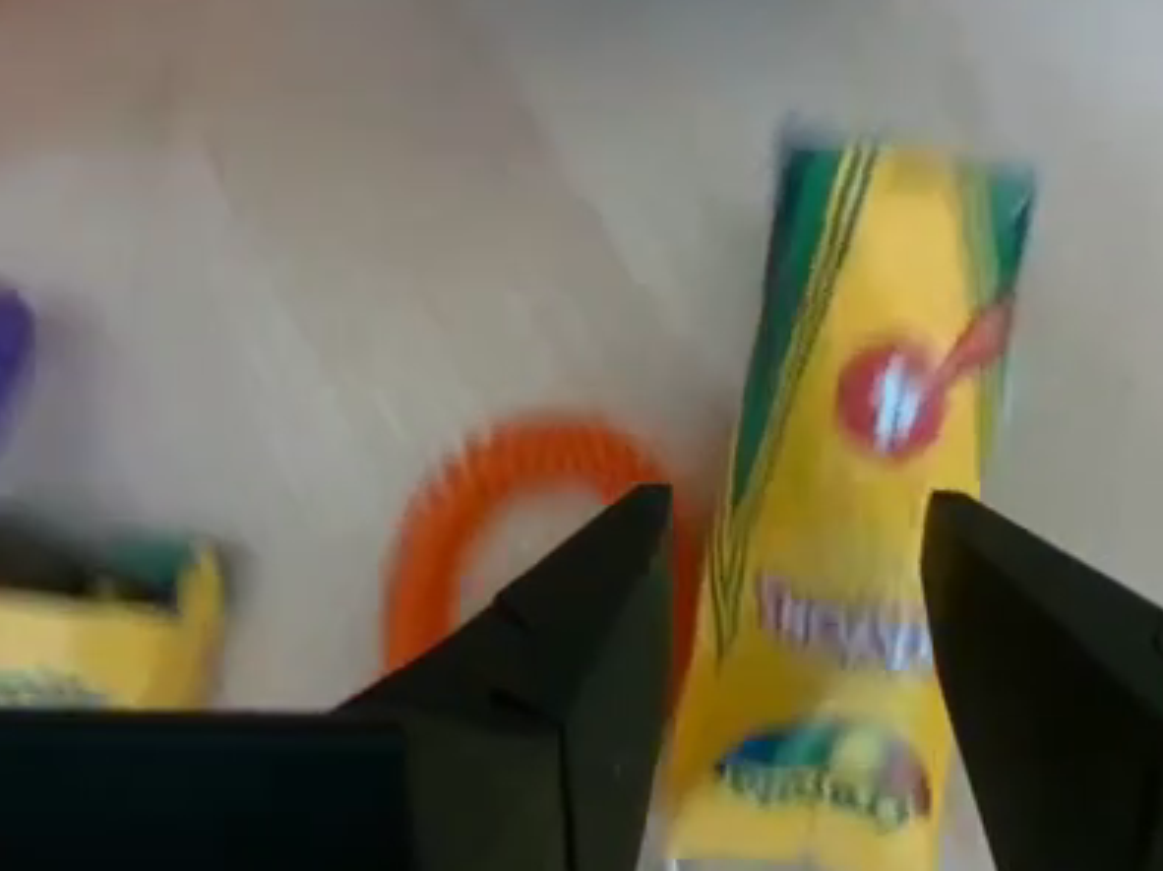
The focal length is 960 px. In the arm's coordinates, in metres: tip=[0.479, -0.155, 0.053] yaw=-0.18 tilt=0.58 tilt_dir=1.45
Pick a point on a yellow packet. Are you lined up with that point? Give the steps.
Yellow packet: pixel (810, 733)
Going straight down, the gripper lands at: (792, 527)
Offset right in the image ≈ 0.002 m
Offset up in the image ≈ -0.023 m
Image right, in the arm's axes = (cos(yaw), sin(yaw)) = (cos(-0.18), sin(-0.18)) = (0.984, -0.179)
Image up, in the arm's axes = (-sin(yaw), cos(yaw)) = (0.179, 0.984)
Move = offset right × image right + offset up × image up = 0.002 × (0.984, -0.179) + (-0.023) × (0.179, 0.984) = (-0.002, -0.023) m
Goal = tip + move = (0.479, -0.155) + (-0.002, -0.023) = (0.477, -0.178) m
Distance to move = √((-0.002)² + (-0.023)²) = 0.023 m
Lined up (within 0.02 m)? 0.023 ≥ 0.02, so no
